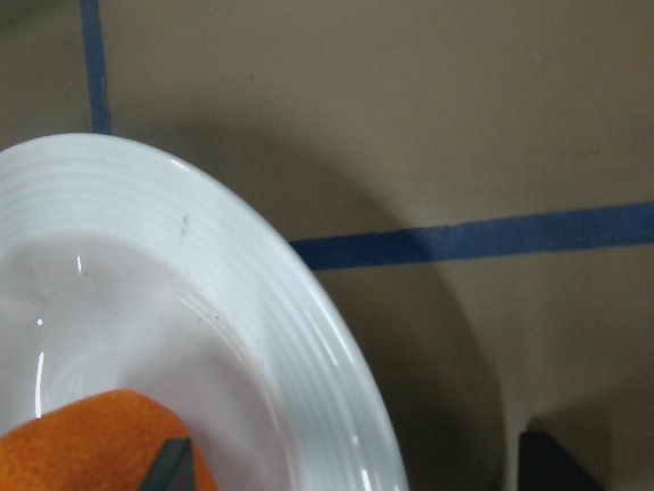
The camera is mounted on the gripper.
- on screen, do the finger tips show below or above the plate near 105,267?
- The finger tips appear below the plate near 105,267 in the camera image.
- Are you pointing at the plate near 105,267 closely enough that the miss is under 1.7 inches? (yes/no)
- no
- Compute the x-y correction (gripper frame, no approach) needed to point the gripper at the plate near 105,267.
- Go 3.2 inches left and 2.0 inches up.
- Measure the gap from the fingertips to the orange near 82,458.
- The gap is 2.9 inches.
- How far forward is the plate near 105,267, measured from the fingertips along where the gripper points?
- Around 0.9 inches to go.
